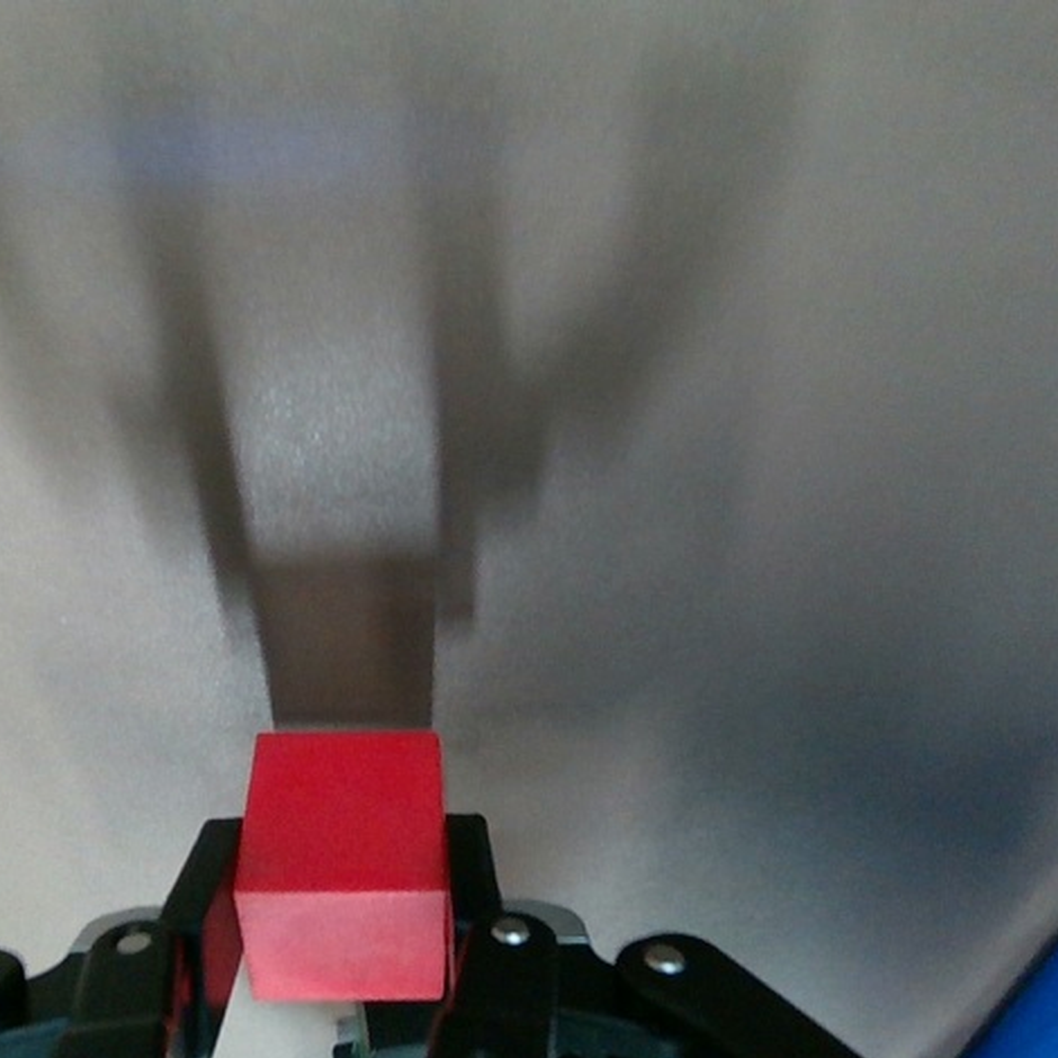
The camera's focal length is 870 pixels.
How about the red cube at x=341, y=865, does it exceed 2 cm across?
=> yes
